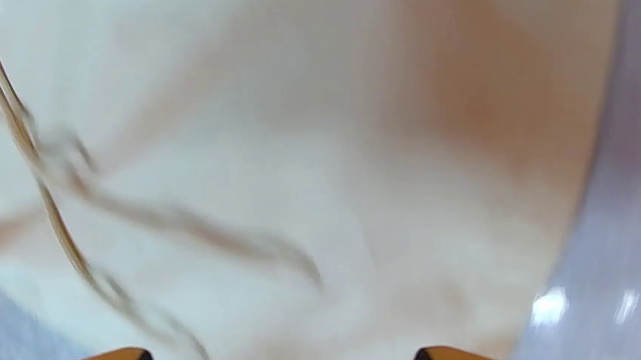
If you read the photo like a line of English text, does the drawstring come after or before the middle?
Before.
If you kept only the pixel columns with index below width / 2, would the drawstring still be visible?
Yes.
